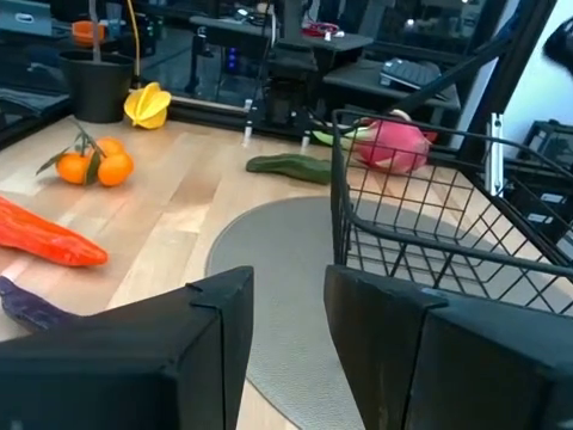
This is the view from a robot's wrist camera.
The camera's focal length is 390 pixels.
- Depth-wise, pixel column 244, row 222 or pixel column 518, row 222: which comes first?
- pixel column 244, row 222
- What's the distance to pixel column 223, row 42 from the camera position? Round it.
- 112 centimetres
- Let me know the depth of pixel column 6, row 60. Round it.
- 254 centimetres
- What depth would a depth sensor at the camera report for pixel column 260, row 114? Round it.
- 76 centimetres
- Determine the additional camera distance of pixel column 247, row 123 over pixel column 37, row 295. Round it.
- 43 centimetres
